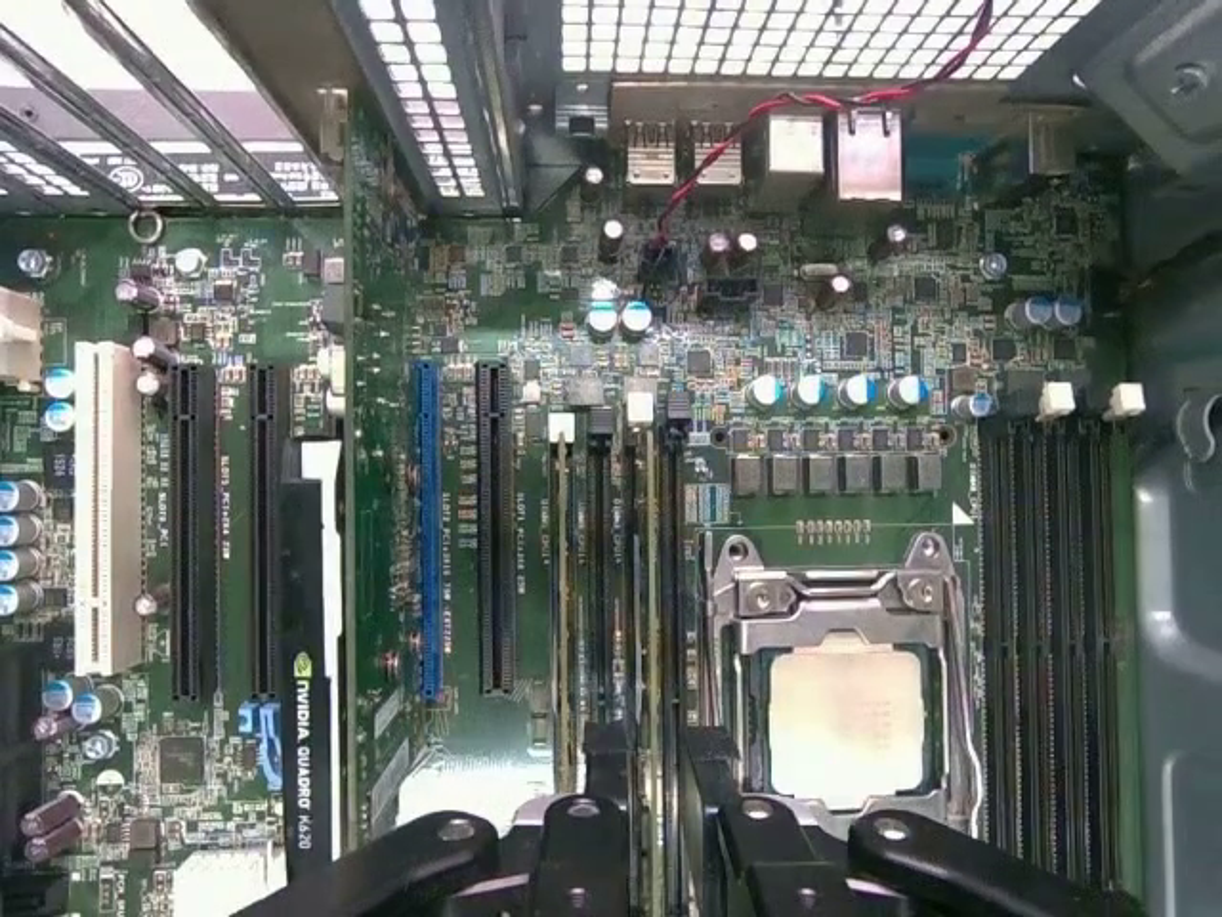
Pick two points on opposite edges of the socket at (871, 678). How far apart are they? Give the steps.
Physical size ≈ 7.1 cm
Edges: (716, 690), (966, 671)
Apparent size = √((966 − 716)² + (690 − 671)²) = 251 px
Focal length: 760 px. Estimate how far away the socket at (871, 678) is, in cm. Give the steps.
Distance from the camera = focal length × physical size / apparent size = 760 × 7.1 / 251 = 21.5 cm
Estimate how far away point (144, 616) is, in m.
0.204
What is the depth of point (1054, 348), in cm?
22.1
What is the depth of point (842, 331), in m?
0.218
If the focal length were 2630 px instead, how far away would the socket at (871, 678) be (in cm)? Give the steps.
Distance from the camera = focal length × physical size / apparent size = 2630 × 7.1 / 251 = 74.4 cm
